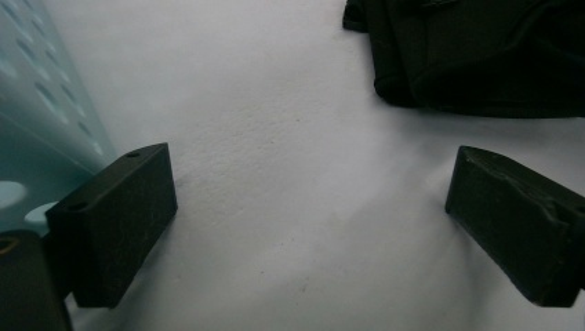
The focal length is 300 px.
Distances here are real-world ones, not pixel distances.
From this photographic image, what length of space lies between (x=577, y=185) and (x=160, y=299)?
139 mm

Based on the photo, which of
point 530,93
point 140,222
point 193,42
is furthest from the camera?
point 193,42

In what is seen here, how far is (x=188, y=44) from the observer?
12.8 cm

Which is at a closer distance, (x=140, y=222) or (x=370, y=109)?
(x=140, y=222)

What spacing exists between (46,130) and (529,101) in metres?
0.14

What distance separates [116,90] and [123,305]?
0.08 metres

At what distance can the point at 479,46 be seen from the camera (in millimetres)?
92

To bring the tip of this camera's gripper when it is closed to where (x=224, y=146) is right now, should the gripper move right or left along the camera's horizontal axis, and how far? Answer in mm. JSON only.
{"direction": "left", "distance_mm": 35}

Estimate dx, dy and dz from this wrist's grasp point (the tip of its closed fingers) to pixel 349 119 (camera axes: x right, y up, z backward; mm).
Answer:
(12, 20, -3)

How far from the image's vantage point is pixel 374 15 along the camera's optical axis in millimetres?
126

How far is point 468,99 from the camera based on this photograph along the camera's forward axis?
108 mm

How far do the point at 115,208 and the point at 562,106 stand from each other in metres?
0.14

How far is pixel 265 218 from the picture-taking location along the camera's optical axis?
9.8 cm

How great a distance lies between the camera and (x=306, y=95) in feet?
0.39

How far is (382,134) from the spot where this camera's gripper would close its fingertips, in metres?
0.03

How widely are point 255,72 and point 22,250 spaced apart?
94mm

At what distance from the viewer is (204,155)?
4.21 inches

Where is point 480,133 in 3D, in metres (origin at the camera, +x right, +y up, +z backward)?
(0.072, 0.013, -0.115)

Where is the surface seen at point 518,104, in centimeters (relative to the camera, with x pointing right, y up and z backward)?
(8.2, 2.3, -10.8)

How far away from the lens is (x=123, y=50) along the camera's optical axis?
126 mm

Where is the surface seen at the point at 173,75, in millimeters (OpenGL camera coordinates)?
(-49, 37, -121)

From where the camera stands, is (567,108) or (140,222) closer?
(140,222)

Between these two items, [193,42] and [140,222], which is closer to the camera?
[140,222]

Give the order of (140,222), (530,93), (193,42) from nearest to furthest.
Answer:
(140,222)
(530,93)
(193,42)

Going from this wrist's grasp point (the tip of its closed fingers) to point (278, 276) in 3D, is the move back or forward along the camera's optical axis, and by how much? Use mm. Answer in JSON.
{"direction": "back", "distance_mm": 22}

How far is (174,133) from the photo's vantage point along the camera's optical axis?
110mm

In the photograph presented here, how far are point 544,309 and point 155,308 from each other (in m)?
0.11
